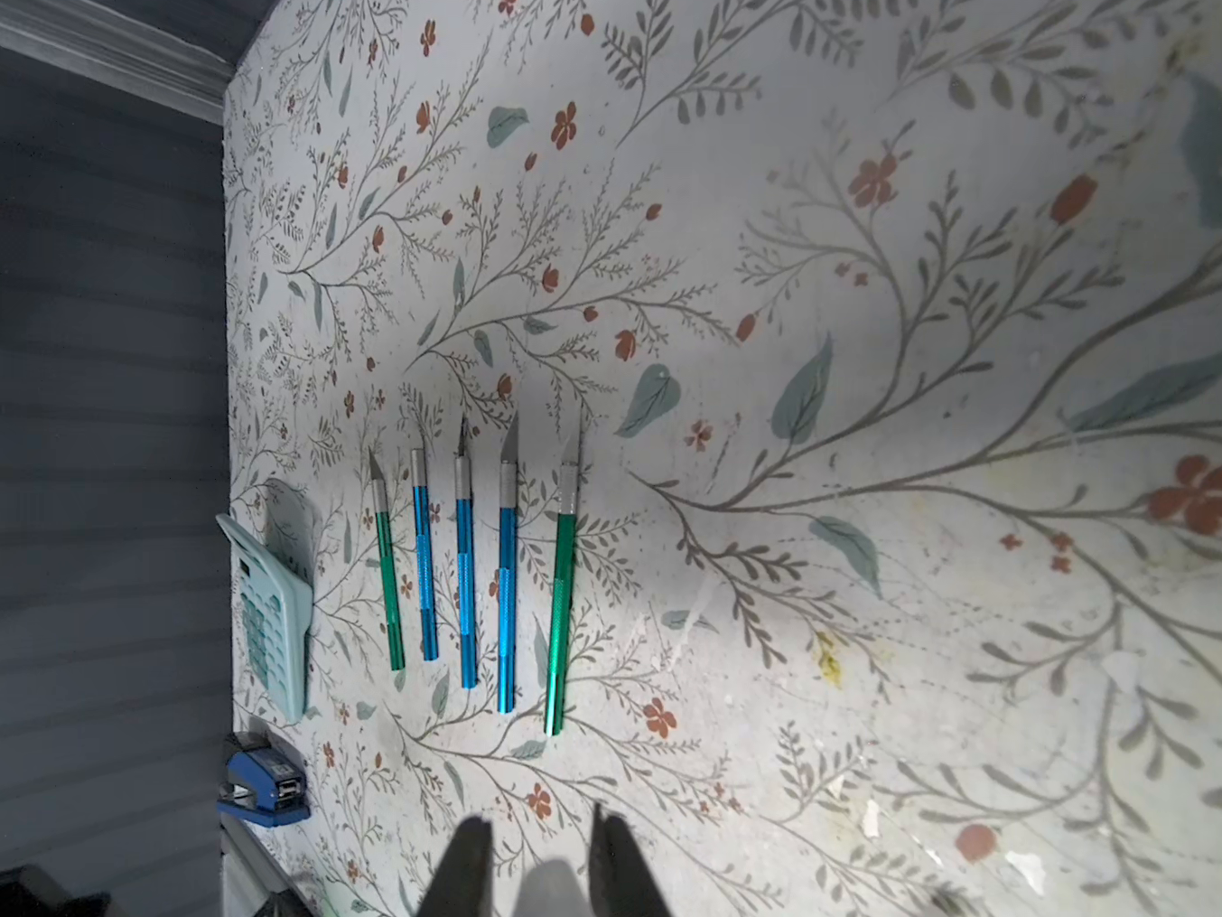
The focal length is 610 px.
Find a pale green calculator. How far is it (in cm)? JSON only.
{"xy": [273, 609], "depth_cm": 47.6}
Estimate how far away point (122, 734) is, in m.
0.63
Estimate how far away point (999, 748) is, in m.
0.15
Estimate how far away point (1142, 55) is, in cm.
13.4
